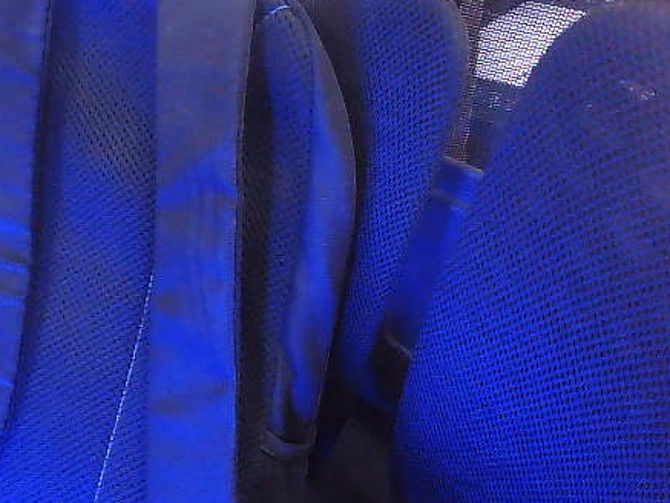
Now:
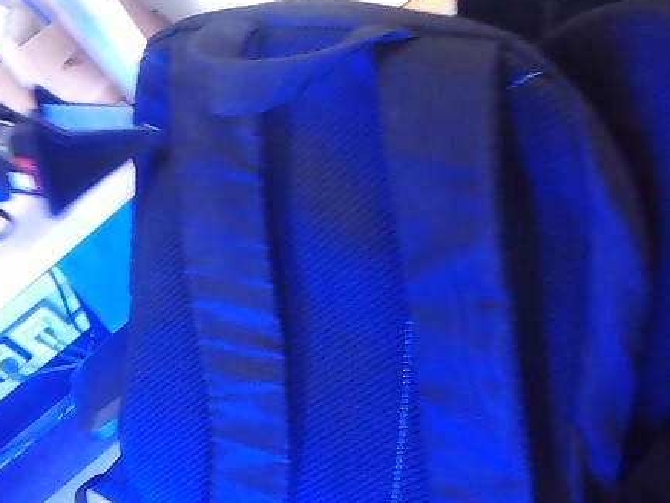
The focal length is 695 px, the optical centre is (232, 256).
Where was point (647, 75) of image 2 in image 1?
[370, 29]
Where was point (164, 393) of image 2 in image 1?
out of view
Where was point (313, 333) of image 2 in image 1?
[63, 255]
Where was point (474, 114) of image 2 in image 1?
[234, 27]
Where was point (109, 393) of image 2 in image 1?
out of view
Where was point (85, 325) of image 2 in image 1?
out of view
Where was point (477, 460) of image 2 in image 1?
[194, 370]
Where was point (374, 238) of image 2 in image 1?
[137, 158]
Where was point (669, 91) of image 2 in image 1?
[383, 42]
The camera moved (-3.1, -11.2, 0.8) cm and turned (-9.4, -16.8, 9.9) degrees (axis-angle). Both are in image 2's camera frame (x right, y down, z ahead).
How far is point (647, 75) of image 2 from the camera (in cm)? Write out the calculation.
In image 1: (370, 29)
Lens distortion: small
Corrected for the turn = (370, 29) rotated by (9.4, 16.8, -9.9) degrees = (560, -183)
Disparity in y = -183 - 75 = -258 px
Pixels from centre = -183 - 256 = -439 px
Depth = (focal length * move down - pixels from centre * move ahead) / disparity = (695 * (-11.2) - (-439) * 0.8) / (-258) = (-7784 - (-351.2)) / (-258) = -7432.8 / (-258) = 28.8 cm
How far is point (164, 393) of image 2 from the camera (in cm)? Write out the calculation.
In image 1: out of view, so can't triangulate
Depth: about 48.7 cm
